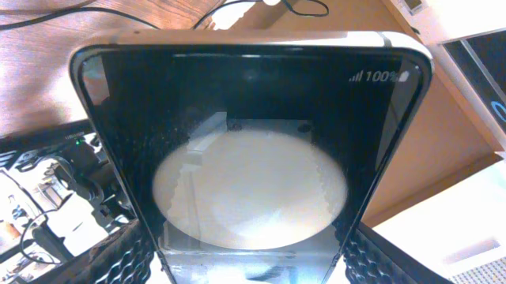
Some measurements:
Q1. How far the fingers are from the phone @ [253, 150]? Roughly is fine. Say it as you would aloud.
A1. four centimetres

